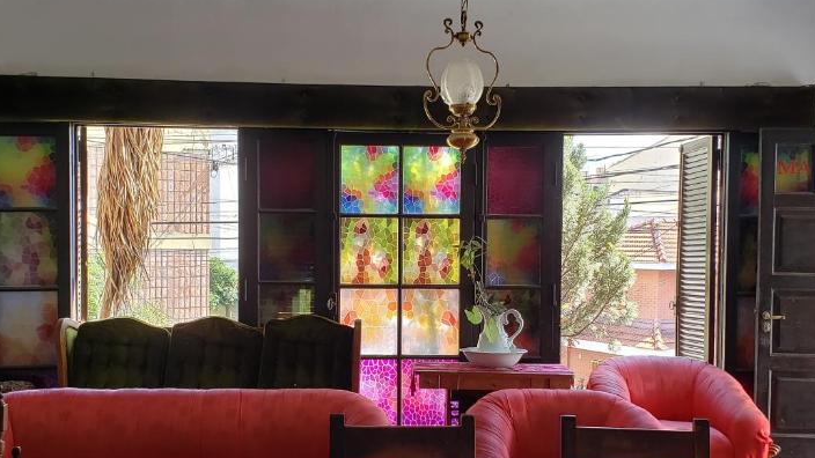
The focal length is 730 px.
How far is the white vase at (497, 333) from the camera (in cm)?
425.0
